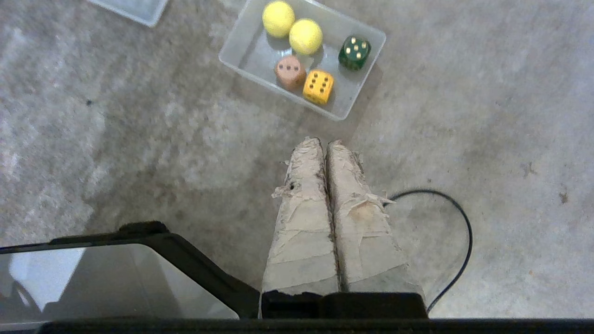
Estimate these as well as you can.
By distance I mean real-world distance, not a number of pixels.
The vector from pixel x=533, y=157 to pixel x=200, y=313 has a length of 26 inches.
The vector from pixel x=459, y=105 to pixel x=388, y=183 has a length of 8 inches.
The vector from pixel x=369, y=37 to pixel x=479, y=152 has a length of 12 inches.
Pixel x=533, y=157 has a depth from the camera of 23 inches.
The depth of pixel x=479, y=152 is 23 inches.
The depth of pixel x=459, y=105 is 24 inches.
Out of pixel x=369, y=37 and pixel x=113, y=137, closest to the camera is pixel x=369, y=37.
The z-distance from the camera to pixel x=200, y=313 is 15 inches.
